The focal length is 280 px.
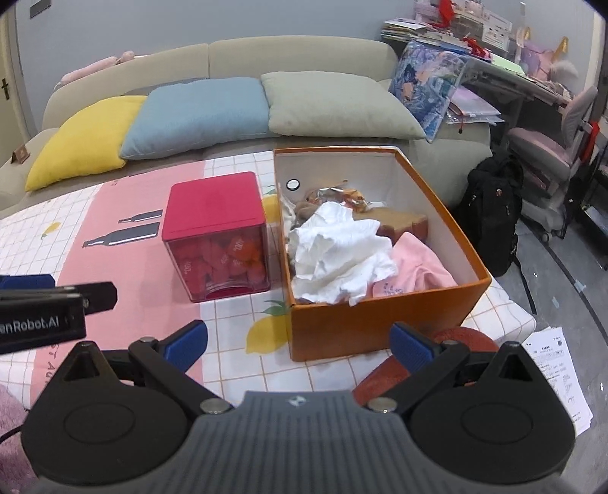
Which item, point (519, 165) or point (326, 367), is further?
point (519, 165)

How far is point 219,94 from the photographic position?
27.78 inches

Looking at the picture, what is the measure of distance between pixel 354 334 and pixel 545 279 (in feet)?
3.888

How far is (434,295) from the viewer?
24.9cm

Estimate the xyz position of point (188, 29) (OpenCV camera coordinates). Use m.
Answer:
(-0.572, -1.152, 1.014)

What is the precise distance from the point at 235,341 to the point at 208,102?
65.8cm

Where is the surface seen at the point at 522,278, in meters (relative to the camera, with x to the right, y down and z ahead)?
(0.901, 0.090, 0.905)

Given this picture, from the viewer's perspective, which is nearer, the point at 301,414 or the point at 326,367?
the point at 301,414

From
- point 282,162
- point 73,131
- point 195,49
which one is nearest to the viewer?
point 282,162

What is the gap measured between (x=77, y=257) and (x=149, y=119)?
438mm

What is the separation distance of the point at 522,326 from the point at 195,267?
1.614ft

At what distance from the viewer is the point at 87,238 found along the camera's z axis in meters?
0.453

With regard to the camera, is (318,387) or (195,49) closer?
(318,387)

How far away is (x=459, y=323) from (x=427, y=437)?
1.028ft

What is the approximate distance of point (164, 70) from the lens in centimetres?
101.2

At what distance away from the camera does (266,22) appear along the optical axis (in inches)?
42.69

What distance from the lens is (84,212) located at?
0.512m

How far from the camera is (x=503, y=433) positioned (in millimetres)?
39

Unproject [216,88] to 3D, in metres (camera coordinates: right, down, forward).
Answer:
(-0.262, -0.514, 0.736)

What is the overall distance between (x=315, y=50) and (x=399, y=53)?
0.473 m

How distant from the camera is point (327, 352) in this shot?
0.297 meters

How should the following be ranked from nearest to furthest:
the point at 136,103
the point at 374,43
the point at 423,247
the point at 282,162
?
the point at 423,247
the point at 282,162
the point at 136,103
the point at 374,43

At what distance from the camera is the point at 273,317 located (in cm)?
35.2
